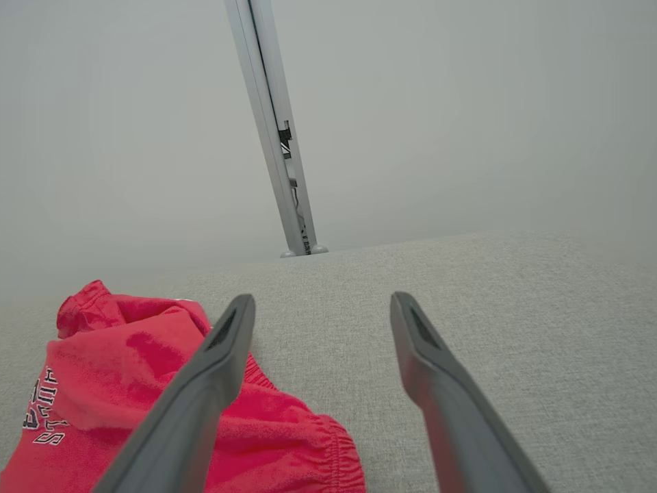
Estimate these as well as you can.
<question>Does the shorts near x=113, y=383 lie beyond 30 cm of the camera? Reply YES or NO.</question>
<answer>NO.</answer>
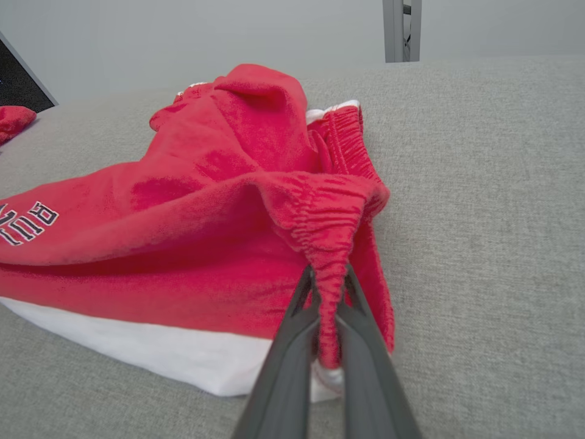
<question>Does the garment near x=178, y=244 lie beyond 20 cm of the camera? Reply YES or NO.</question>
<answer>NO.</answer>
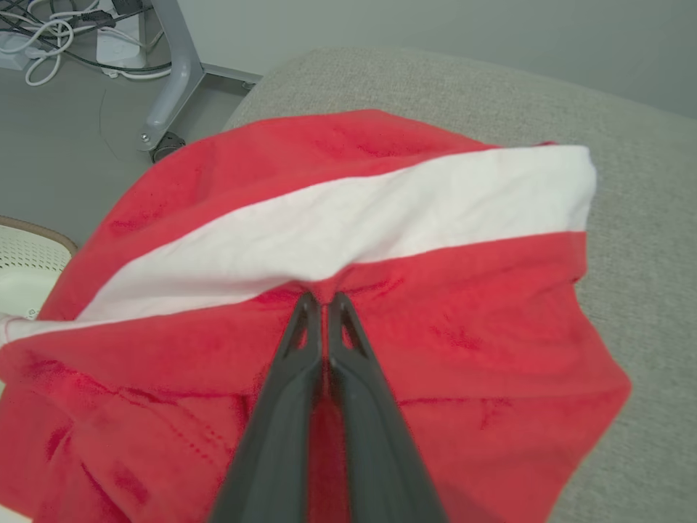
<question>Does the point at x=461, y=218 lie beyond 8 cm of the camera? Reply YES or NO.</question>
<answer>YES.</answer>
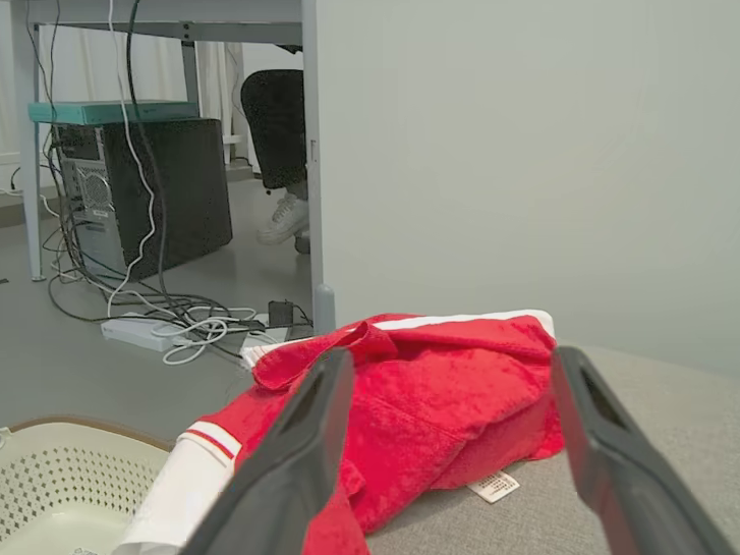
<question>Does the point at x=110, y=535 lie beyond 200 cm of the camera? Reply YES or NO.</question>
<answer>NO.</answer>
